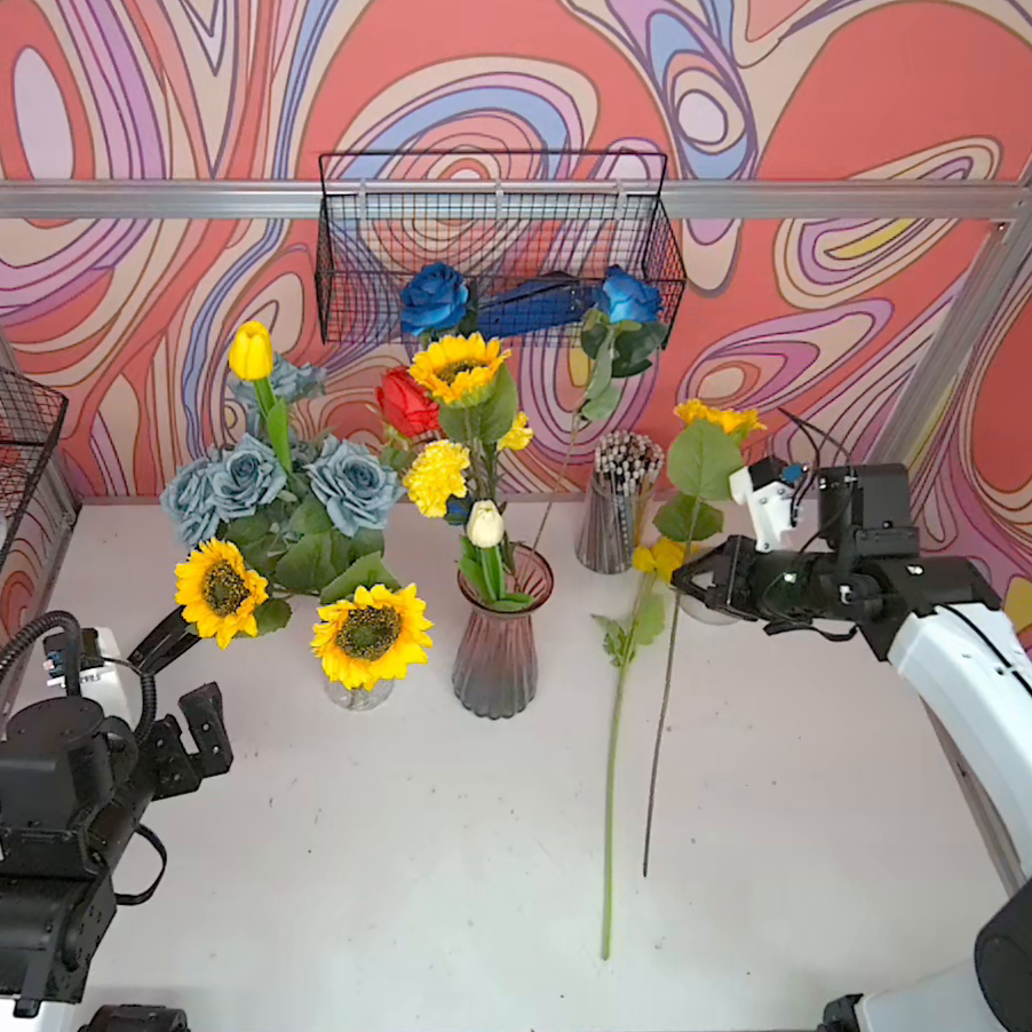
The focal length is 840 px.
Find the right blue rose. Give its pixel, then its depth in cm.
(624, 332), 77.6 cm
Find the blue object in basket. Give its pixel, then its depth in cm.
(550, 301), 90.8 cm
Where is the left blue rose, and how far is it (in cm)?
(434, 298), 75.5 cm
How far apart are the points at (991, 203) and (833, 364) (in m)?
0.240
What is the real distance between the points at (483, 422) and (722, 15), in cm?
46.6
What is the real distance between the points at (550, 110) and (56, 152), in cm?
52.2
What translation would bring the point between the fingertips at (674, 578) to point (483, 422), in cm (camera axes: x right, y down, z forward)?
-19.2, -14.2, -6.1
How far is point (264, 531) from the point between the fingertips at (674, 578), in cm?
40.0
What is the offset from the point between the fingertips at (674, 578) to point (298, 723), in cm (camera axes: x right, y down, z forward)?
-39.8, 17.3, 17.0
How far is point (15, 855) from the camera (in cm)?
50.8
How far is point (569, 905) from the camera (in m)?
0.864
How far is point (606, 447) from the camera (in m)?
1.025
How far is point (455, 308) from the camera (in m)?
0.760
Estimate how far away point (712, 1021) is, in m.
0.795
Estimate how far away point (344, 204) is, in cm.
89.4
